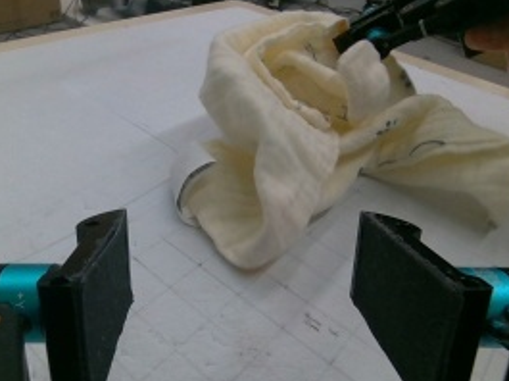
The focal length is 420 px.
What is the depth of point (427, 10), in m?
0.23
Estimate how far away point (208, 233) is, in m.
0.21
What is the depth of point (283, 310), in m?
0.18
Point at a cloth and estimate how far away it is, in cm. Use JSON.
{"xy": [304, 139], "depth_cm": 20.5}
